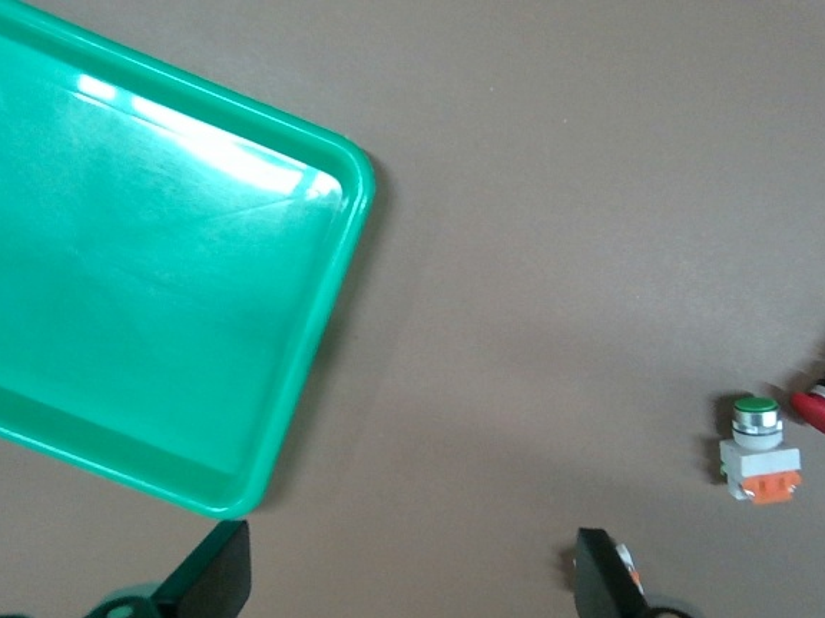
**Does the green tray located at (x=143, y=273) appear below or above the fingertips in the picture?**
above

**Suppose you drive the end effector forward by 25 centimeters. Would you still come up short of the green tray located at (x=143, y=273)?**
nope

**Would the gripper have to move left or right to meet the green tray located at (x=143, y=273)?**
left

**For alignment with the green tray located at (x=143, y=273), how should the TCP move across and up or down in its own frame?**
18.3 centimeters left, 9.4 centimeters up

